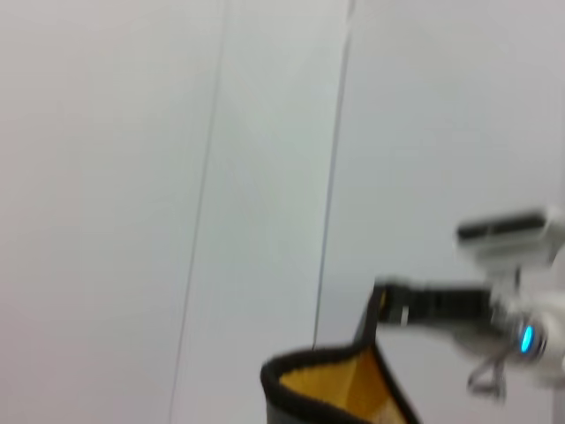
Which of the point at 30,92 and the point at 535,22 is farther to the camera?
the point at 535,22

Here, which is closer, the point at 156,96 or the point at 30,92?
the point at 30,92

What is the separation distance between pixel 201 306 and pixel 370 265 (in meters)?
0.372

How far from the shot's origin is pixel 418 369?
2.827ft

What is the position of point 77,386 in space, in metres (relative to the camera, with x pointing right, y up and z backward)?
(-0.178, -0.154, -0.486)

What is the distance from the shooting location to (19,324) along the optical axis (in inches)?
17.13

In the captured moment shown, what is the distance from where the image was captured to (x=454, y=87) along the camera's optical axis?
939 millimetres

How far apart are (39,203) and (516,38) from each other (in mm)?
817

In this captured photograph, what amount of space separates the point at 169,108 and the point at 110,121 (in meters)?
0.091

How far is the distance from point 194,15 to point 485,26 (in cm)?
55.4

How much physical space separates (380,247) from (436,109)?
0.260m

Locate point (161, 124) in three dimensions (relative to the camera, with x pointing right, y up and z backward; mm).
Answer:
(-126, 99, -590)

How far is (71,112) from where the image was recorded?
48.7 centimetres

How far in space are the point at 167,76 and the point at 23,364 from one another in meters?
0.332

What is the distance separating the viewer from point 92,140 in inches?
19.91

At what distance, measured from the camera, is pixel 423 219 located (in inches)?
35.72

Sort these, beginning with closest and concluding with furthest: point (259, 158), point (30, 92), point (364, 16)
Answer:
1. point (30, 92)
2. point (259, 158)
3. point (364, 16)

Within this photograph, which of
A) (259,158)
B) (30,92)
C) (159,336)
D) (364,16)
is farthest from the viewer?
(364,16)

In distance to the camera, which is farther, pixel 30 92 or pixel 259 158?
pixel 259 158

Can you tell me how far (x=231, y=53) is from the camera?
726 millimetres

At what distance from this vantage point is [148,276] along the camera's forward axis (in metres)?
0.569

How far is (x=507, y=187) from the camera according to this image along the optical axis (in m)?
0.868

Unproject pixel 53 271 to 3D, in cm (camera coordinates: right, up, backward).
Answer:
(-19.1, -4.9, -46.3)
